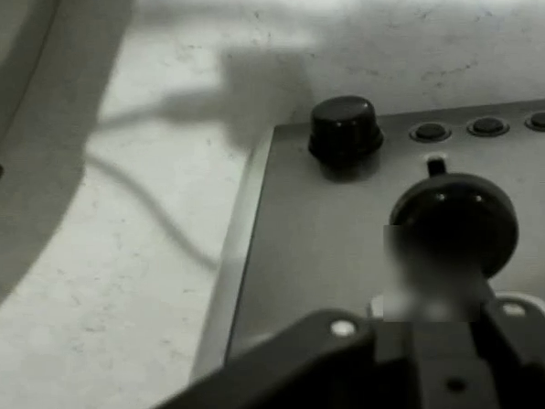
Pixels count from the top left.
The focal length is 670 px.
[request] Moving the round black press handle away from the photo's centre by pulling: which side is the puller on, left or right?
1: right
2: left
[reply] 1
[request] Which direction, right or left in the image, do you nudge the black knob to move it farther from the round black press handle?
1: right
2: left
[reply] 2
[request] If the lens is focused on the black knob, should I tell the photographer to turn the focus nearer or farther to sharpen the round black press handle?
1: nearer
2: farther
[reply] 1
[request] If both were identical tools, which would look larger to this wrist camera, the black knob or the round black press handle?
1: the round black press handle
2: the black knob
[reply] 1
